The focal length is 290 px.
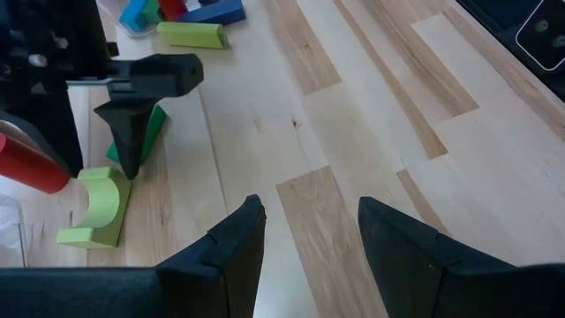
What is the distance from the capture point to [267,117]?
261 millimetres

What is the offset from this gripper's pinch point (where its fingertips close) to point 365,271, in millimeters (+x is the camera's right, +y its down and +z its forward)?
(43, 54, 81)

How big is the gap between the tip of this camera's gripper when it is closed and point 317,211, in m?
0.107

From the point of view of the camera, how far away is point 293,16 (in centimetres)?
31.5

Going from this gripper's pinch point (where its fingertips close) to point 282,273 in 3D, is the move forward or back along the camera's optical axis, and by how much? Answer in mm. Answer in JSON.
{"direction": "forward", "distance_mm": 90}

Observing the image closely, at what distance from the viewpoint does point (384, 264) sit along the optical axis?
8.4cm

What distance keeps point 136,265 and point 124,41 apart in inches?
10.81

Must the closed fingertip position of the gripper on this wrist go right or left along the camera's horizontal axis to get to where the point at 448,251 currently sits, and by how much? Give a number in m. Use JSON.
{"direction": "right", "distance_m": 0.027}

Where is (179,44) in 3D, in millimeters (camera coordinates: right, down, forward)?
(-120, -133, 322)

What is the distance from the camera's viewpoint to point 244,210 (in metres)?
0.091

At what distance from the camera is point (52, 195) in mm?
265

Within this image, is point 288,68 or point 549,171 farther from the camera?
point 288,68

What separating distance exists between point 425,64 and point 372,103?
0.210 ft

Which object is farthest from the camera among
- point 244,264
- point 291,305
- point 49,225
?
point 49,225

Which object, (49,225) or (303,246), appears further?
(49,225)

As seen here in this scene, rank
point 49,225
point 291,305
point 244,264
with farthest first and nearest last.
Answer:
point 49,225 > point 291,305 > point 244,264

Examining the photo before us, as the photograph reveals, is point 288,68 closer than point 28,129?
No

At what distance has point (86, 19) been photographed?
0.185 m

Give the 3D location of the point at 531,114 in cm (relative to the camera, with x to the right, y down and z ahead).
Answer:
(18.9, -3.6, 21.7)

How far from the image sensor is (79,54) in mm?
187

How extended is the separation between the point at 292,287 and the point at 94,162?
22.2cm

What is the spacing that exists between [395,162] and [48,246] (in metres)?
0.297

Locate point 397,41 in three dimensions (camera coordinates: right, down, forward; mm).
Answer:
(108, -116, 273)

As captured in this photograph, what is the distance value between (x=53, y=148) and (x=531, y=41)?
0.380 metres

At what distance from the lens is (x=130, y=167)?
23.3cm

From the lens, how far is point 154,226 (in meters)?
0.233

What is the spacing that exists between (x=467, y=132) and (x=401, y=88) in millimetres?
64
